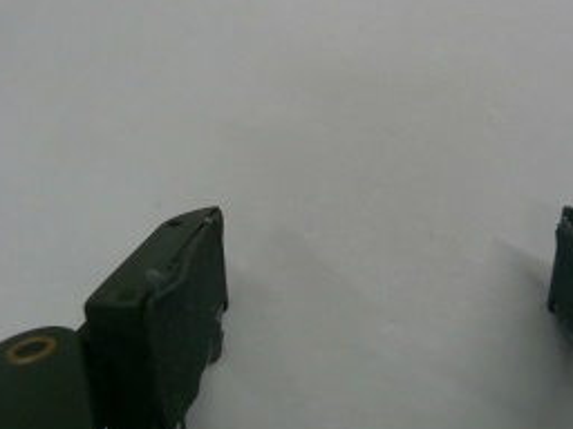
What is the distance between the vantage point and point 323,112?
0.145m

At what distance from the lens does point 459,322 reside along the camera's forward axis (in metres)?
0.111

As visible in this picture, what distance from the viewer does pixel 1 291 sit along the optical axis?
4.86 inches

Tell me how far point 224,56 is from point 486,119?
84 millimetres

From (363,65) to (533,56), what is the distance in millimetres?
57

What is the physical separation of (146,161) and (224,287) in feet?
0.152

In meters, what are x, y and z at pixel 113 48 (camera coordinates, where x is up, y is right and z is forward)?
(0.053, -0.054, 0.162)

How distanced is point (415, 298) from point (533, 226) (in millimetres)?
39

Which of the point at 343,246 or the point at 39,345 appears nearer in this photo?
the point at 39,345

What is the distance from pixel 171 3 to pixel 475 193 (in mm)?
121

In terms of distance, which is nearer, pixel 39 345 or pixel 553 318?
pixel 39 345

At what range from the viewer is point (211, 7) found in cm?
17.0

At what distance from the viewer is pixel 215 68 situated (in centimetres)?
15.6

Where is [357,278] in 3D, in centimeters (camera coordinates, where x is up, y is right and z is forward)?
(-1.6, 1.8, 11.9)

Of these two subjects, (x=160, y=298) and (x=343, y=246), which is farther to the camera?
(x=343, y=246)

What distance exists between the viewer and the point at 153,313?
0.224ft

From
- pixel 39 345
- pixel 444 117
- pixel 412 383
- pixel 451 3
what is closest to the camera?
pixel 39 345

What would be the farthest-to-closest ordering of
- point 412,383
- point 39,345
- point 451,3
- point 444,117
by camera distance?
point 451,3, point 444,117, point 412,383, point 39,345

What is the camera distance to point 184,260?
8.0cm

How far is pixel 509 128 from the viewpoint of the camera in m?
0.138

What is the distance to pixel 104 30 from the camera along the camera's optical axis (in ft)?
0.546

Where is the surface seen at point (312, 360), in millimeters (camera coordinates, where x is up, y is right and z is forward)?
(-33, 6, 110)

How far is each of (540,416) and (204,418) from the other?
2.85 inches
